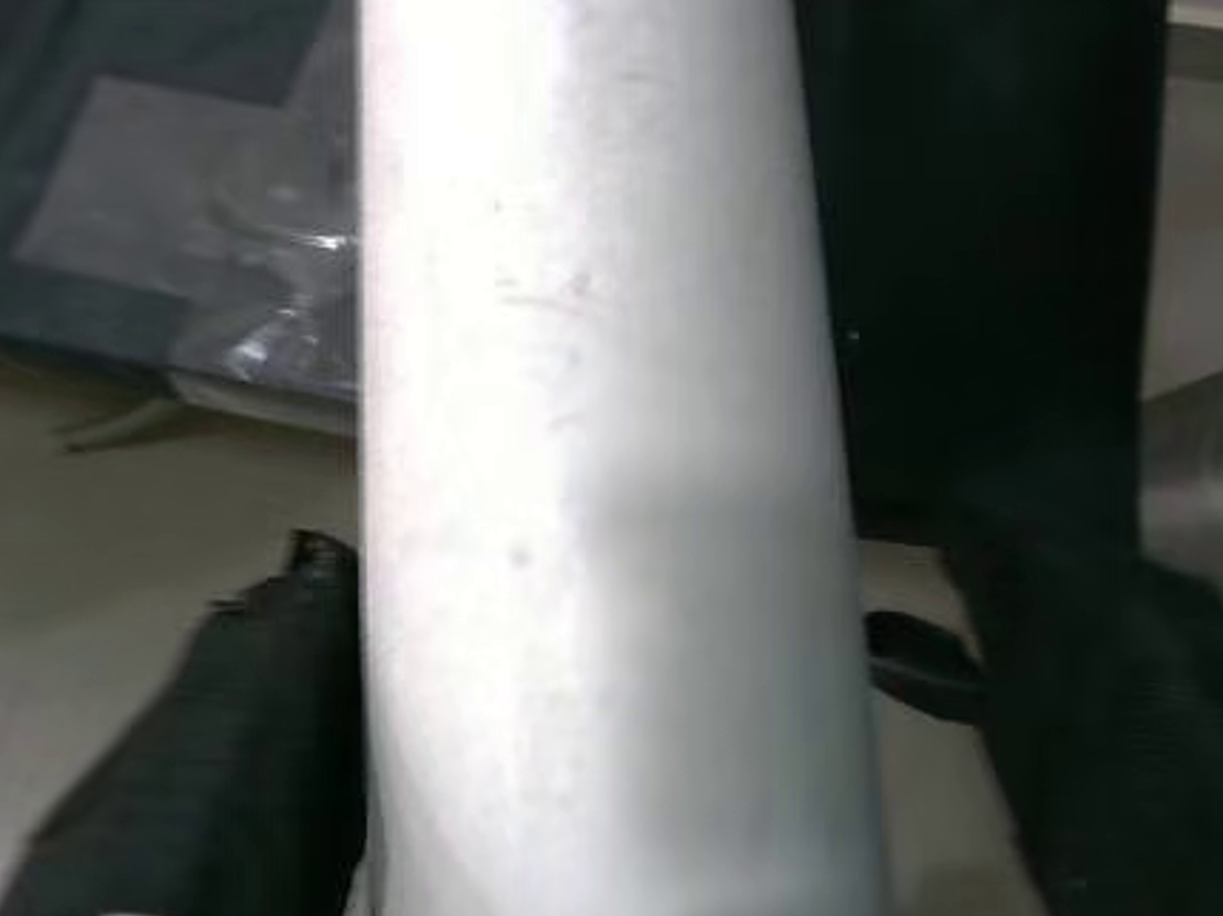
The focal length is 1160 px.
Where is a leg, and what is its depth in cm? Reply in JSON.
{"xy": [587, 482], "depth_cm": 8.2}
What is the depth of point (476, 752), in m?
0.078
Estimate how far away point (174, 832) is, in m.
0.066
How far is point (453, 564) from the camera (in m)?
0.083
